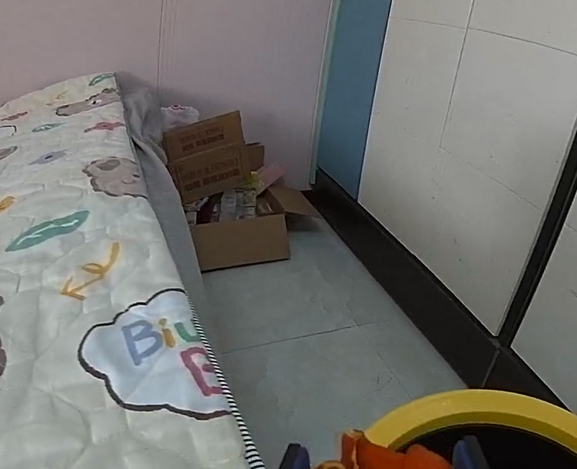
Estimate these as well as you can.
What's the distance to the bed at pixel (21, 303) from the camera position in cm? 34.5 cm
Tell me which of the yellow-rimmed trash bin at pixel (560, 414) and the point at (44, 290) sits nearer to the lens. the yellow-rimmed trash bin at pixel (560, 414)
If you measured straight from the yellow-rimmed trash bin at pixel (560, 414) to the bed at pixel (21, 303) with a ruler, what would you get in cm? 47.4 cm
the depth at the point at (309, 401) in cm? 97.0 cm
So how far away from us is the point at (257, 234) in this picture in cm? 145.8 cm
If I'm looking through this camera, how far away is the point at (32, 198) in cm? 55.4 cm
